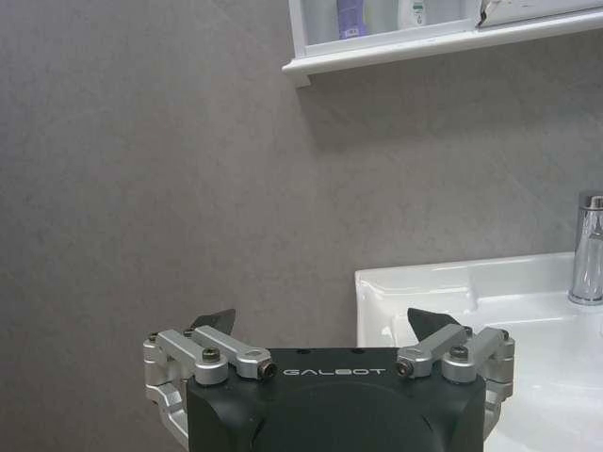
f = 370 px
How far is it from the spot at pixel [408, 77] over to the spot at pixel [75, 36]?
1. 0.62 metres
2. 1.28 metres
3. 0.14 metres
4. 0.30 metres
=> 1
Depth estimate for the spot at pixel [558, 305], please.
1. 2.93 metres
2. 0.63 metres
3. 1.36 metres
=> 2
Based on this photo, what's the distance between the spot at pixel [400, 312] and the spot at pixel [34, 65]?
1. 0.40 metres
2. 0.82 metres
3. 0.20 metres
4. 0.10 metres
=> 2
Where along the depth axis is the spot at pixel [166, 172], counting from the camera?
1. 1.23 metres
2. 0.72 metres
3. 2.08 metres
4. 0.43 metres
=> 2
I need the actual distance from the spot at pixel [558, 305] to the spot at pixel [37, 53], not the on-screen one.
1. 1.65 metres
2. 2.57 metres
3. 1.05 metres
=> 3
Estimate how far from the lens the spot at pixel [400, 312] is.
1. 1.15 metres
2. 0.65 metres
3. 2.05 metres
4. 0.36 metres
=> 2
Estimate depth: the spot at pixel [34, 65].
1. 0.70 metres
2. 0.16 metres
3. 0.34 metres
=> 1
